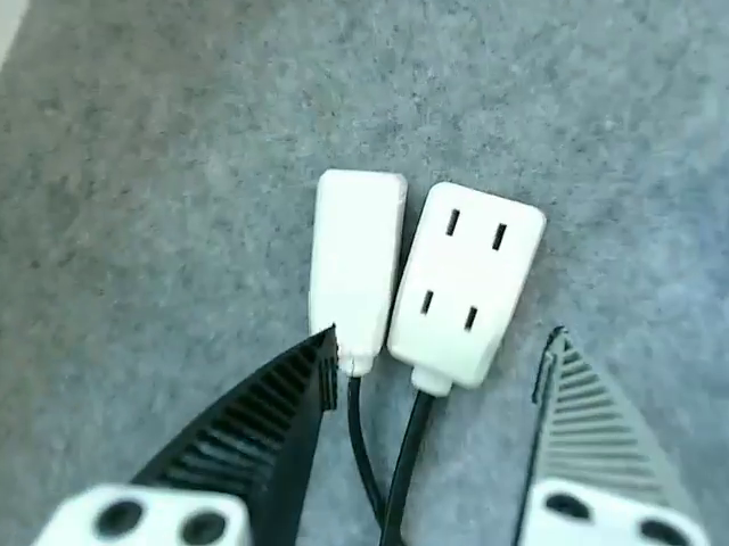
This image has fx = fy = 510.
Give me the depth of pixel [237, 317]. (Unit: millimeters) 181 millimeters
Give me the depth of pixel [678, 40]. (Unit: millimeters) 131 millimeters
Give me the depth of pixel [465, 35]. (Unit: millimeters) 150 millimeters
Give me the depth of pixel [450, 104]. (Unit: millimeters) 152 millimeters
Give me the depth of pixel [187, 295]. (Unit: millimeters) 189 millimeters
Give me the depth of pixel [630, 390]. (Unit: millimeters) 138 millimeters
